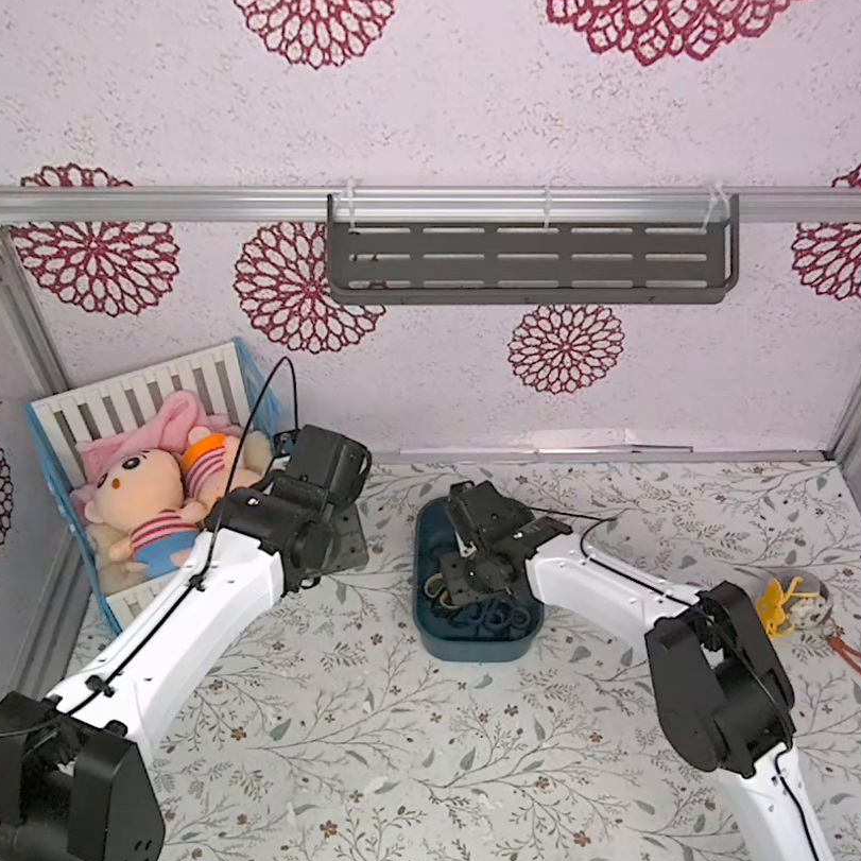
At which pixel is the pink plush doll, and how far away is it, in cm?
(131, 483), 98.5 cm
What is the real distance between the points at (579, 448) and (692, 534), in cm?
24.0
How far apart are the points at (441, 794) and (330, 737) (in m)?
0.150
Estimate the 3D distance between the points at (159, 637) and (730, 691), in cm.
43.2
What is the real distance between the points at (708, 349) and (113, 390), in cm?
84.4
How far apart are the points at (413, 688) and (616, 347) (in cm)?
58.3
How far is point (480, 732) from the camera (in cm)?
95.2
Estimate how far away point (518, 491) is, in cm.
120.9
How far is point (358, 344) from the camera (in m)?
1.143
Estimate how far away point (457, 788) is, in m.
0.906
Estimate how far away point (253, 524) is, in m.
0.598
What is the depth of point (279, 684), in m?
0.993
